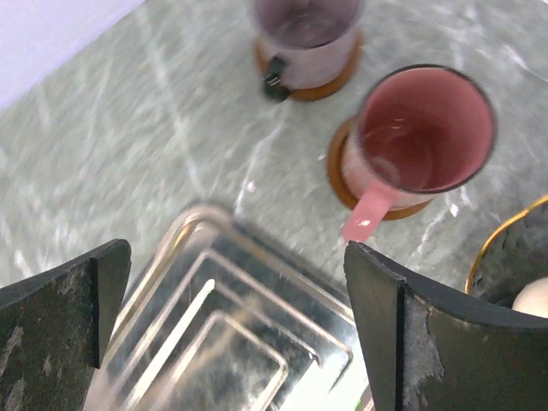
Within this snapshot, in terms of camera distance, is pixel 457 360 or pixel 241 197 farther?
pixel 241 197

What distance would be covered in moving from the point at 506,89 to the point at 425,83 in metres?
0.157

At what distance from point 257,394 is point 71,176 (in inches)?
11.98

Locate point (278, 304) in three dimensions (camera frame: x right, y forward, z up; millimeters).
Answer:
(4, 364, -97)

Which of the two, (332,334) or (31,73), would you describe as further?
(31,73)

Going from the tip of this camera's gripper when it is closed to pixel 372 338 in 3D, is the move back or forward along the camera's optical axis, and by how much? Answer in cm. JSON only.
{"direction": "back", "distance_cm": 2.8}

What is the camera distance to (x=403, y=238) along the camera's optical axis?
36.2 centimetres

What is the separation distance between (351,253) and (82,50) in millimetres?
425

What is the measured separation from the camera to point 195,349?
36.7 centimetres

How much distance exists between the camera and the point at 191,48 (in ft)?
1.331

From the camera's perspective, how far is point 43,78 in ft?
1.380

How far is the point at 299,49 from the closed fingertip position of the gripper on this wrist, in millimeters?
205

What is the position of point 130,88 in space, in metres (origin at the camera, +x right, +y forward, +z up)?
(-0.162, 0.407, 0.132)

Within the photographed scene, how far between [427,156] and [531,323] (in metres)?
0.316

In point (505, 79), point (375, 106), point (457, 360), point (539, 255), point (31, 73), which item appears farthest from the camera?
point (31, 73)

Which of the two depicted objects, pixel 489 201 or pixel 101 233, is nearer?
pixel 489 201

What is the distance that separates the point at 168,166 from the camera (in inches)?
15.45

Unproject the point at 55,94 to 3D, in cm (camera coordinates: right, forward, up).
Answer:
(-25.6, 41.6, 13.0)

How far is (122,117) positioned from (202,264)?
18.8 centimetres

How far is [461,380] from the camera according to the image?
71 mm

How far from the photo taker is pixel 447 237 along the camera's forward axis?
0.358 m

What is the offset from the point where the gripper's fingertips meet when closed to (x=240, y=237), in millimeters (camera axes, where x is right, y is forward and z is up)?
(-19, 225, -14)

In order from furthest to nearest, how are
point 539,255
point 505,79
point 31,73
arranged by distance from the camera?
point 31,73
point 505,79
point 539,255

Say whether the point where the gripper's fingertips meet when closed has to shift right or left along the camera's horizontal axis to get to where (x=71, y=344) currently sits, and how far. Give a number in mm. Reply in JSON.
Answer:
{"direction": "left", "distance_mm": 42}

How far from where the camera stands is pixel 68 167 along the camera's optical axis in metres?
0.404

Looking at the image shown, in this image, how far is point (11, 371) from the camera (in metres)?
0.075

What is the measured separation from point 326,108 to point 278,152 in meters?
0.067
